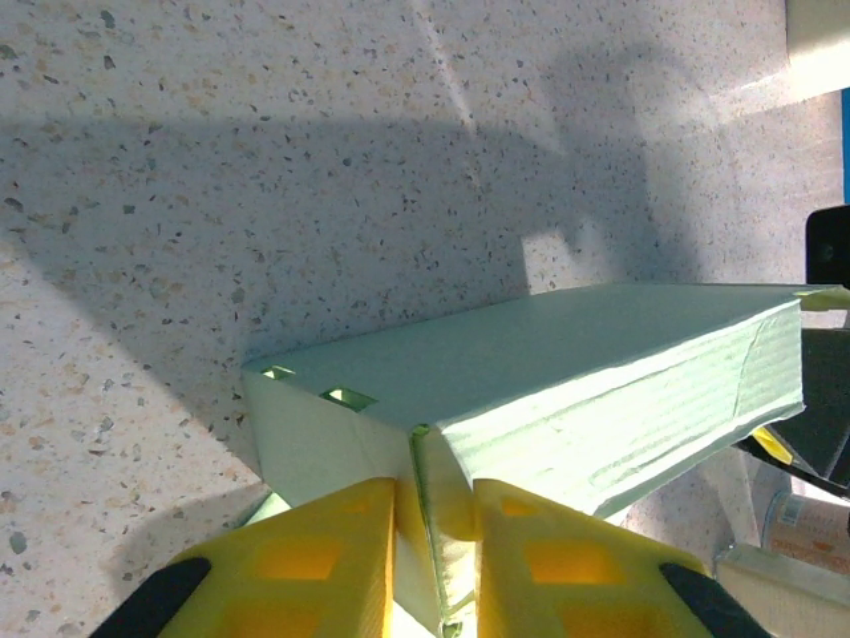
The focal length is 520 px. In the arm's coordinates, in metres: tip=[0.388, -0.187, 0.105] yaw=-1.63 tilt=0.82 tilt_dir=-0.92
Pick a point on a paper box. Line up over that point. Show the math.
Paper box: at (558, 386)
Where the gripper would land: (432, 508)
Gap right in the picture ≈ 0.029 m
Gap up in the picture ≈ 0.020 m
Picture right, in the arm's axes = (cos(yaw), sin(yaw)) = (cos(-1.63), sin(-1.63)) = (-0.059, -0.998)
Picture up, in the arm's axes = (-sin(yaw), cos(yaw)) = (0.998, -0.059)
Move = gap right × picture right + gap up × picture up = 0.029 × (-0.059, -0.998) + 0.020 × (0.998, -0.059) = (0.018, -0.030) m
New position = tip + move = (0.388, -0.187) + (0.018, -0.030) = (0.406, -0.217) m
Length of the move = √(0.018² + (-0.030)²) = 0.035 m
Lined up to begin with (within 0.02 m)? 0.035 ≥ 0.02, so no
